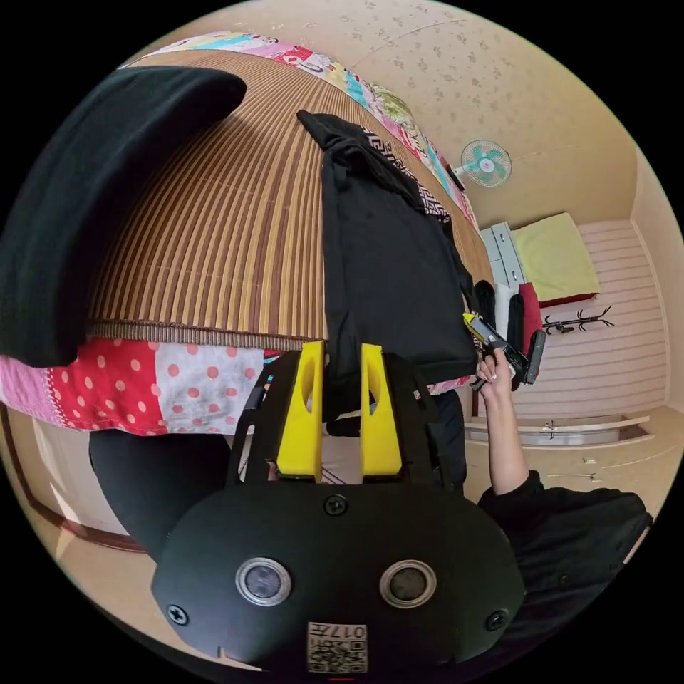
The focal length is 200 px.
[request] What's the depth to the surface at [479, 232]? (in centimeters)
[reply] roughly 103.5 centimeters
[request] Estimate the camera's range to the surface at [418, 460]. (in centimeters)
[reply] roughly 6.2 centimeters
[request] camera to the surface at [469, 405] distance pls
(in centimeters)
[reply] roughly 229.8 centimeters
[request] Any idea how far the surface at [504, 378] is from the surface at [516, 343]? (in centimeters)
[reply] roughly 41.5 centimeters
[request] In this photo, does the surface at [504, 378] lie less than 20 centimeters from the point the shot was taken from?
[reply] no
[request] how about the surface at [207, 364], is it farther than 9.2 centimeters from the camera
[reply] yes
